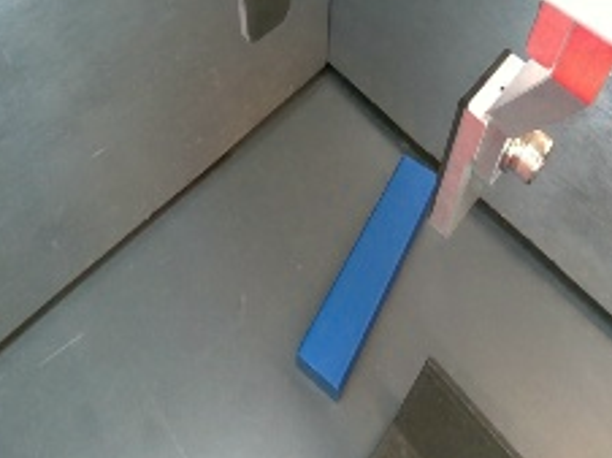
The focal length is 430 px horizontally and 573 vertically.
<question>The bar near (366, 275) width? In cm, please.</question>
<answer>About 3.4 cm.</answer>
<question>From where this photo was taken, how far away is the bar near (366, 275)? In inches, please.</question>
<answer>About 11.5 in.</answer>
